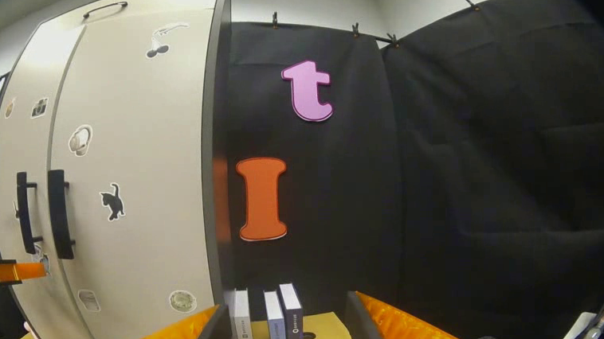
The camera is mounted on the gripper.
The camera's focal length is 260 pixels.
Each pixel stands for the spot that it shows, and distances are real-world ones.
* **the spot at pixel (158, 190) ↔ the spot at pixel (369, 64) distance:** 1.086 m
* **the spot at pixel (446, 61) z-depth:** 0.839 m
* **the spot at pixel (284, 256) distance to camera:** 0.889 m
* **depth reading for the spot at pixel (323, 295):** 0.908 m
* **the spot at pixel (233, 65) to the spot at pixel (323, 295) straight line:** 1.124 m
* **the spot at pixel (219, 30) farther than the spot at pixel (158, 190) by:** 0.073 m
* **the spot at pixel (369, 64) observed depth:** 1.073 m
